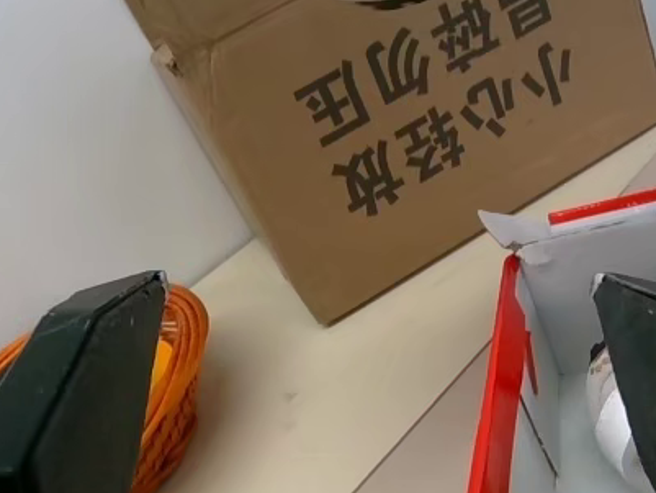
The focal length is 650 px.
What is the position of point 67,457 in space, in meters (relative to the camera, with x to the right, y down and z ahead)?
(-0.027, 0.022, 0.065)

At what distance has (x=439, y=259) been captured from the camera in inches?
19.26

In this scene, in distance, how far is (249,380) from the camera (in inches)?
18.38

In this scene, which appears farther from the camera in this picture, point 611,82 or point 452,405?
point 611,82

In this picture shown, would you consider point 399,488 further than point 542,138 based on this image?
No

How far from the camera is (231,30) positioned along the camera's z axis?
414 mm

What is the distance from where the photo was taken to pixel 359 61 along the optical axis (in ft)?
1.453

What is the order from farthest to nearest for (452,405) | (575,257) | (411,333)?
(411,333)
(452,405)
(575,257)

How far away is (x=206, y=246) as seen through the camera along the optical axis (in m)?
0.670

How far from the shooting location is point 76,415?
0.220ft

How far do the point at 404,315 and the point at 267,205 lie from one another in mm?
122

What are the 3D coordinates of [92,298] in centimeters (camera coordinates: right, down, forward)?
(-3.1, 0.7, 8.4)

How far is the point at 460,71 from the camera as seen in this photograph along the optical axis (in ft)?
1.522

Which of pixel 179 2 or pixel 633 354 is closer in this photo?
pixel 633 354

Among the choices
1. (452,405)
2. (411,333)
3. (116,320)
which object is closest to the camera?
(116,320)

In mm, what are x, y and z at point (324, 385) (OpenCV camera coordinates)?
(-2, 91, 421)

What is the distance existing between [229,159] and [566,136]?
25.9cm

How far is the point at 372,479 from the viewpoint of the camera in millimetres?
331

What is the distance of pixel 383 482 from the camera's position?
325 millimetres

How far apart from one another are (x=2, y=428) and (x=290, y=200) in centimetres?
39.2

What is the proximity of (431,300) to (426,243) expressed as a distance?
51 millimetres

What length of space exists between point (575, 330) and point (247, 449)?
8.29 inches

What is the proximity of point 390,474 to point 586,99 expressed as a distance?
33.0cm
